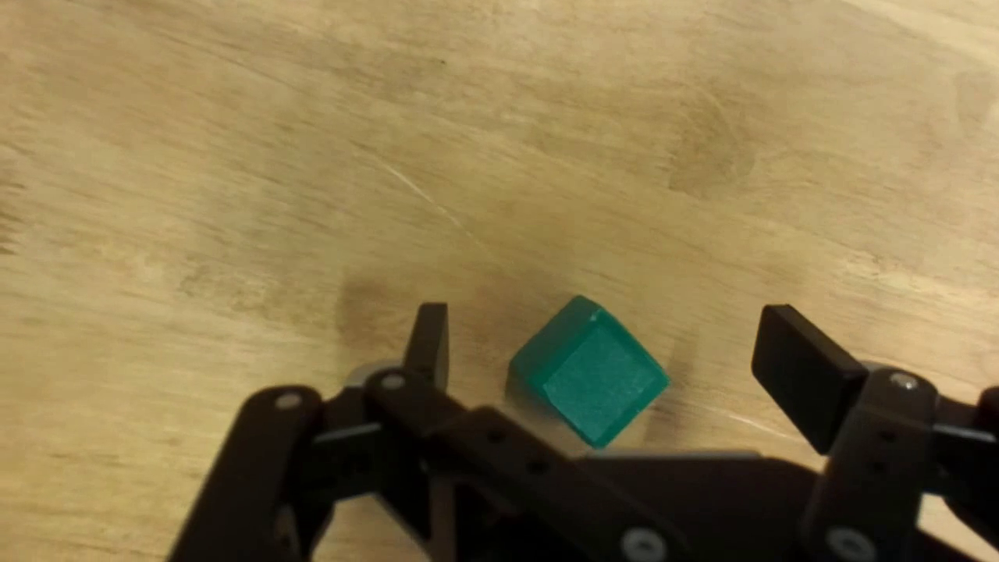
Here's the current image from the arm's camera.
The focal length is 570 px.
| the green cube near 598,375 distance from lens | 17cm. |
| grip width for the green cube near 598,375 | 4cm. |
